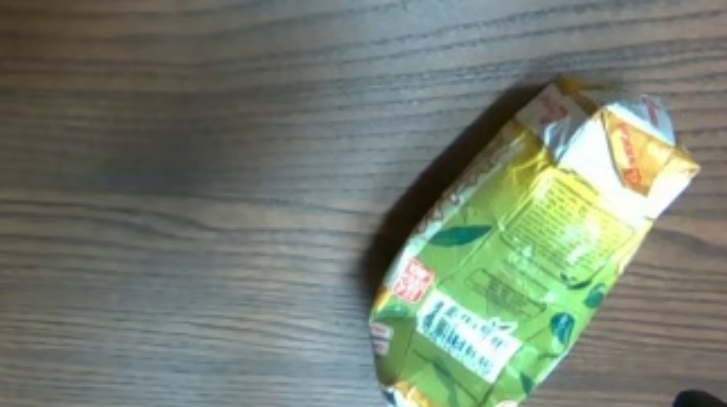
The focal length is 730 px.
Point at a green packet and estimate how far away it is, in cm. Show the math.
Location: (518, 250)
Endpoints: (445, 195), (592, 313)
Apparent size = √((592 − 445)² + (313 − 195)²) = 189 px
Real size ≈ 6.4 cm
Depth = focal length × real size / apparent size = 730 × 6.4 / 189 = 24.7 cm
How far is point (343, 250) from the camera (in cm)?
29.4
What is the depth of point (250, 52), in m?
0.27
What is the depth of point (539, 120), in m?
0.25
